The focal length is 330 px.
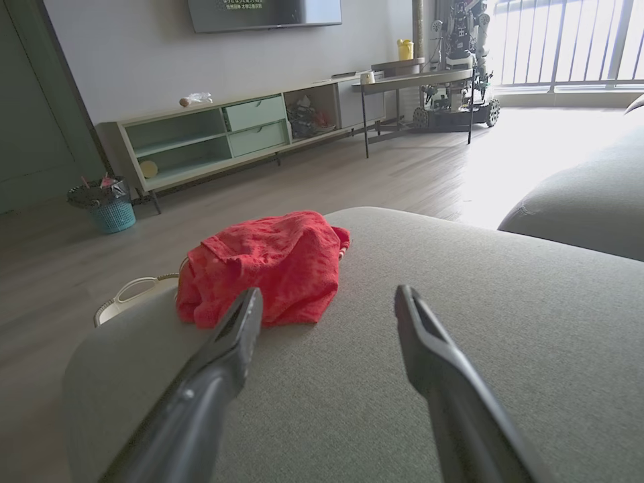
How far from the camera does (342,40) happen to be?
293.0 cm

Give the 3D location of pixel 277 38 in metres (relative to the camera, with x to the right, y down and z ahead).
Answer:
(-0.326, -1.491, 2.541)

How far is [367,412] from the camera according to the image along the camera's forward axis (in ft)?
0.68

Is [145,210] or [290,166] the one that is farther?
[290,166]

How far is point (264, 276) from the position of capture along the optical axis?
0.949 ft

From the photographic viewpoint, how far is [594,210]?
0.49 meters

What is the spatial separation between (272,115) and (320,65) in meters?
0.94

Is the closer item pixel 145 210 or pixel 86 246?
pixel 86 246

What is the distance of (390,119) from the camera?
3149 mm

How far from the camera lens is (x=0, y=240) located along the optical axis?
6.492 ft

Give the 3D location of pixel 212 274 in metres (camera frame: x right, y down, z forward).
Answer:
(-0.105, 0.032, 0.321)

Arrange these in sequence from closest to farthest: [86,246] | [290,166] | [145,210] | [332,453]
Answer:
[332,453] < [86,246] < [145,210] < [290,166]

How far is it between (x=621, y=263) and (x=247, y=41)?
264.3 cm

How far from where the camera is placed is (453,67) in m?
2.65

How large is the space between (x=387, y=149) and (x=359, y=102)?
452 millimetres

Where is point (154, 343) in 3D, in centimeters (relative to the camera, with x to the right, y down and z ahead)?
(-16.8, 10.2, 32.6)

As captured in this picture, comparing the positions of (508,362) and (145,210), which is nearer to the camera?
(508,362)

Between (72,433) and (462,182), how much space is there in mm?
1761

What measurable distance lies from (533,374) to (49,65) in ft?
9.69

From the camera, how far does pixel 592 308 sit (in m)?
0.26

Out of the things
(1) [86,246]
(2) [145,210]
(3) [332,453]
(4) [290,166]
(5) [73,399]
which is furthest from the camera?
(4) [290,166]

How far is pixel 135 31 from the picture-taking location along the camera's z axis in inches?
76.87

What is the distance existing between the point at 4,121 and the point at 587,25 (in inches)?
183.25
